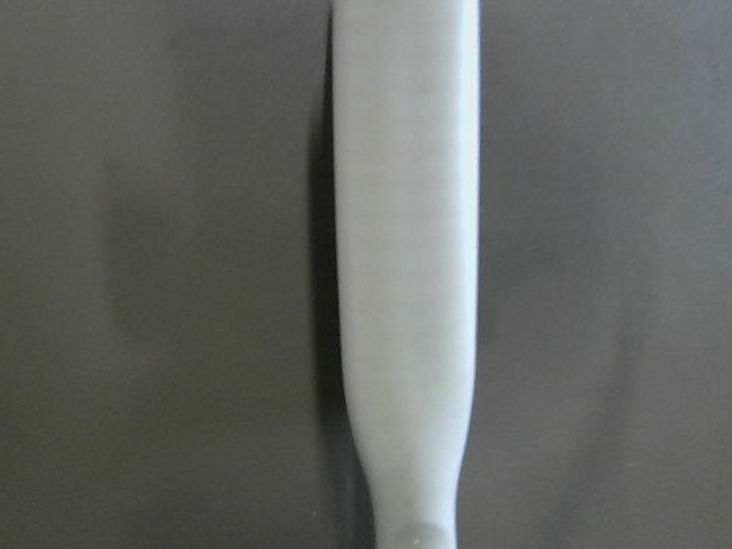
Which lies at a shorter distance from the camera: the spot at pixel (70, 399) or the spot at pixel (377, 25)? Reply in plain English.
Measured from the camera, the closer of the spot at pixel (70, 399) and the spot at pixel (377, 25) is the spot at pixel (377, 25).

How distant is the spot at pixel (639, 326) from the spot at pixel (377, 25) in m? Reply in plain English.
The spot at pixel (639, 326) lies at a distance from the spot at pixel (377, 25) of about 0.15 meters.

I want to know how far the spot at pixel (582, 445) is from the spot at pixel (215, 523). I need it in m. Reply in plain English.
The Euclidean distance from the spot at pixel (582, 445) to the spot at pixel (215, 523) measures 0.15 meters.

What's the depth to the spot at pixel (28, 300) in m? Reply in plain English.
Relative to the camera, the spot at pixel (28, 300) sits at a depth of 0.22 meters.

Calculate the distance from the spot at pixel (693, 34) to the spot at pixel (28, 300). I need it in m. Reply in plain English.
The distance from the spot at pixel (693, 34) to the spot at pixel (28, 300) is 0.26 meters.

